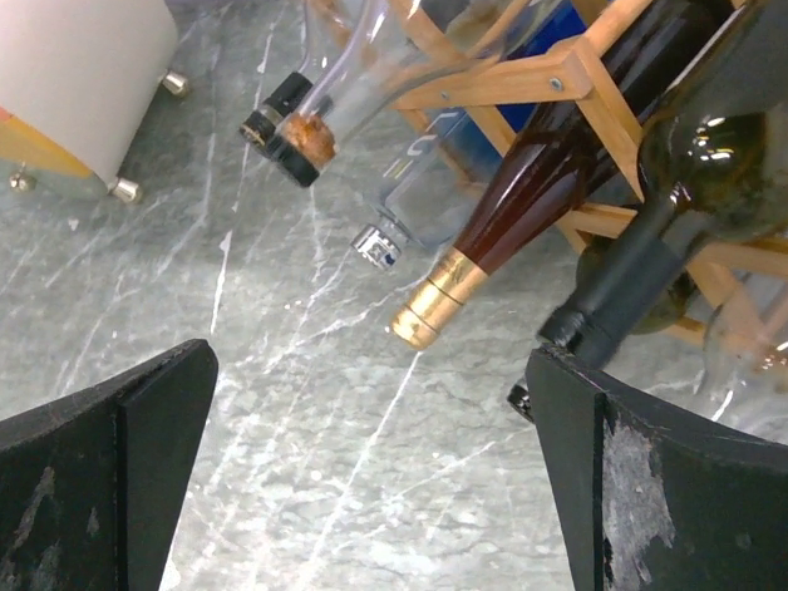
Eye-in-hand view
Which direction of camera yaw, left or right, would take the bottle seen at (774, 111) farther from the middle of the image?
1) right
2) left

2) left

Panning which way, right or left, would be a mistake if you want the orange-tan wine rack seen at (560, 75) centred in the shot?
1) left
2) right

1) left

